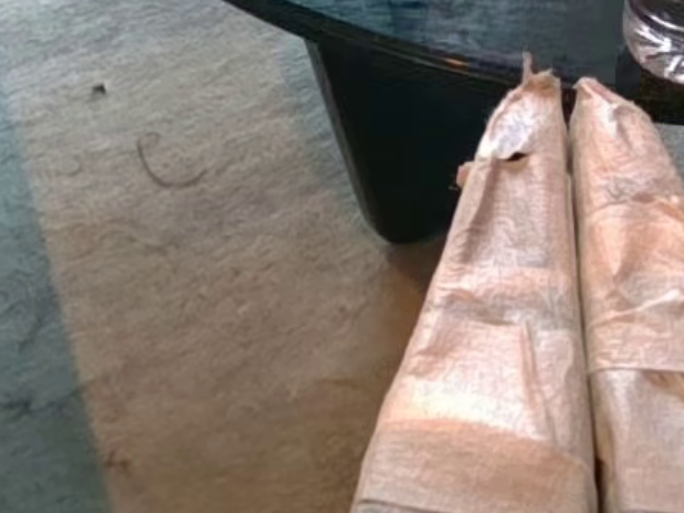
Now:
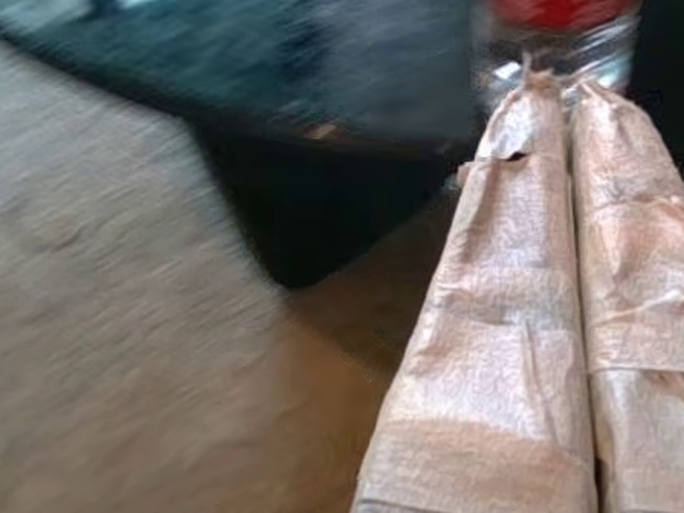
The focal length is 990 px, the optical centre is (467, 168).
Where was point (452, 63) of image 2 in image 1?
[599, 13]
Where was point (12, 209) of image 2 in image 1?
[143, 147]
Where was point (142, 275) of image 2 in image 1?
[259, 218]
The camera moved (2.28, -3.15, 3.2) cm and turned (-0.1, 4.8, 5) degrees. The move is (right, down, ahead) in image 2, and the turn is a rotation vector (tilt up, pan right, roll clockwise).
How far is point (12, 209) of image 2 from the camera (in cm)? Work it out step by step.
In image 1: (143, 147)
Lens distortion: small
With the camera's turn undone = (143, 147) rotated by (0.1, -4.8, -5) degrees = (48, 177)
Shift in x = 48 - 12 = 36 px
Pixels from centre = 48 - 467 = -419 px
Depth = (focal length × move right - pixels from centre × move ahead) / shift = (990 × 2.28 - (-419) × 3.2) / 36 = (2257.2 - (-1340.8)) / 36 = 3598 / 36 = 99.9 cm
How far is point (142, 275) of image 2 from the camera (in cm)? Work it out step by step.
In image 1: (259, 218)
Lens distortion: small
With the camera's turn undone = (259, 218) rotated by (0.1, -4.8, -5) degrees = (176, 239)
Shift in y = 239 - 275 = -36 px
Pixels from centre = 239 - 168 = 71 px
Depth = (focal length × move down - pixels from centre × move ahead) / shift = (990 × (-3.15) - 71 × 3.2) / (-36) = (-3118.5 - 227.2) / (-36) = -3345.7 / (-36) = 92.9 cm
